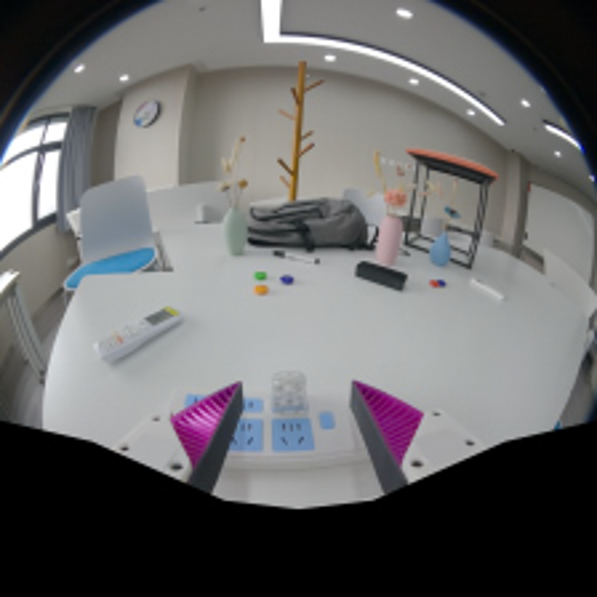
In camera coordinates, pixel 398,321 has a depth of 1.4 ft.
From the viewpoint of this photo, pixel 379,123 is 7.3 ft away.
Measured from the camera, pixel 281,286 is 1.7 ft away.
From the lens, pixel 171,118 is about 5.5 ft away.
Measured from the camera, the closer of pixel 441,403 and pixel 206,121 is pixel 441,403.
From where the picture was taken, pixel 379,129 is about 7.4 ft away.
